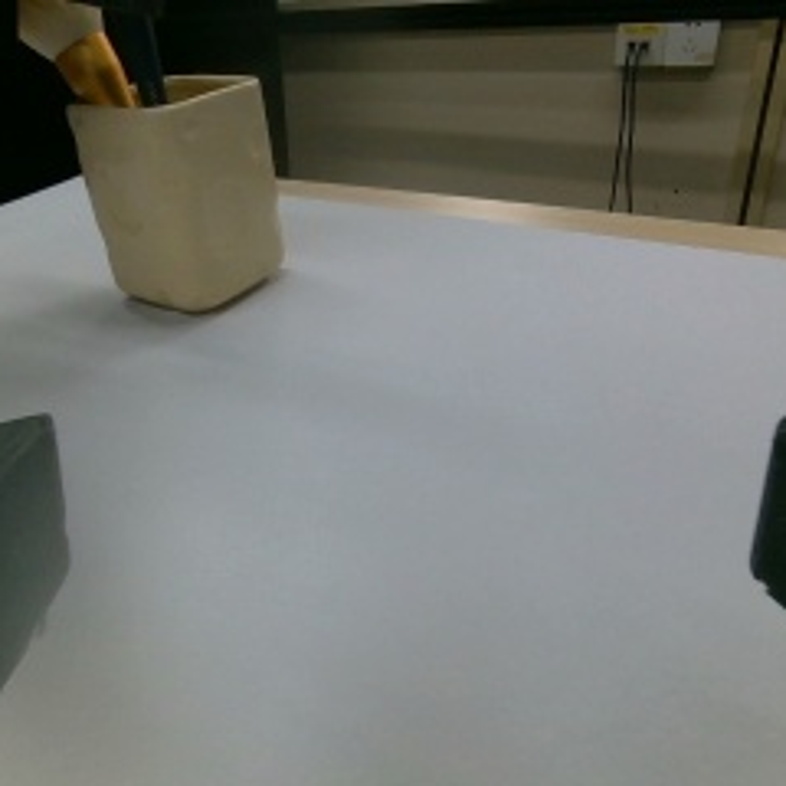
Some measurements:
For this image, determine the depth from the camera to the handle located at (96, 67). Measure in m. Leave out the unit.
0.349

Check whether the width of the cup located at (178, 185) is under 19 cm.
Yes.

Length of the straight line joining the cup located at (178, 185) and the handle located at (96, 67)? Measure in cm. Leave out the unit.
7.3

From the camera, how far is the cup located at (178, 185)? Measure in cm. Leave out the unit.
34.4

